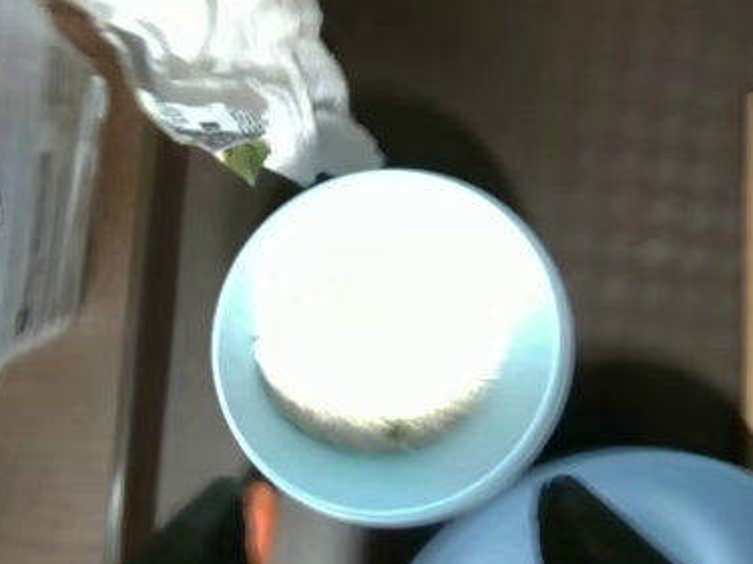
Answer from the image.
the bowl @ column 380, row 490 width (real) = 12.0 cm
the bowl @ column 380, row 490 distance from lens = 23.3 cm
